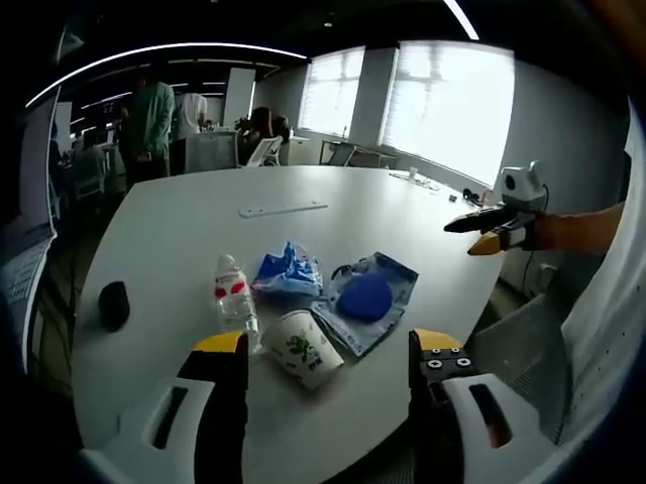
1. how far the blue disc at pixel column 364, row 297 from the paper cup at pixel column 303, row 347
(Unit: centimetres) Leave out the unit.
15.8
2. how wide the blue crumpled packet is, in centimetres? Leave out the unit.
10.7
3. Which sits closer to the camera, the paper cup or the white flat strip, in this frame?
paper cup
